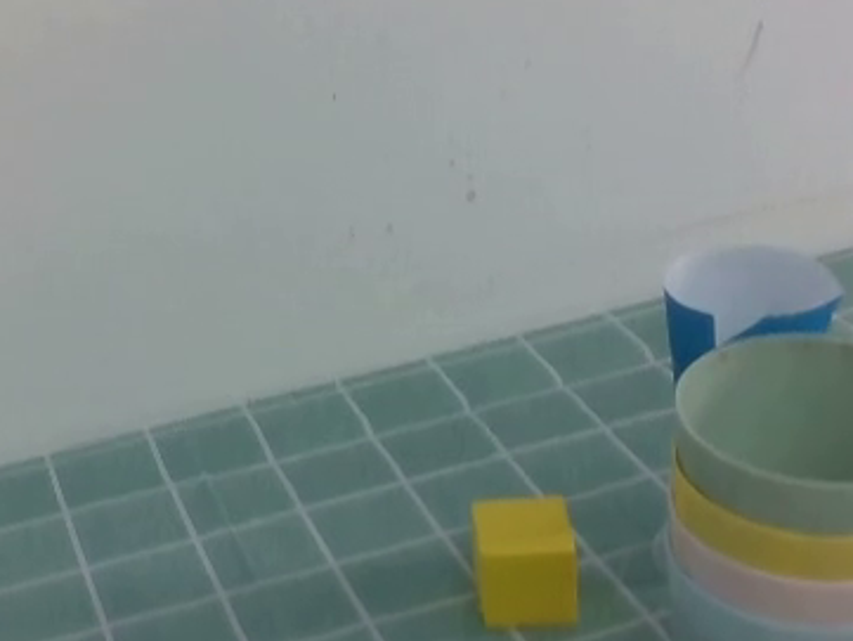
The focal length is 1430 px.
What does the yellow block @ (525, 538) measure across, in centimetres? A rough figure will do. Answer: 4 centimetres.
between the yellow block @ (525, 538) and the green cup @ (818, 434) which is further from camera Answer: The yellow block.
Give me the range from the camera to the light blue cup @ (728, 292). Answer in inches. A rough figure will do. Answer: 21 inches.
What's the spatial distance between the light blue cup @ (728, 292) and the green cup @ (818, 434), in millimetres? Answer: 93 millimetres.
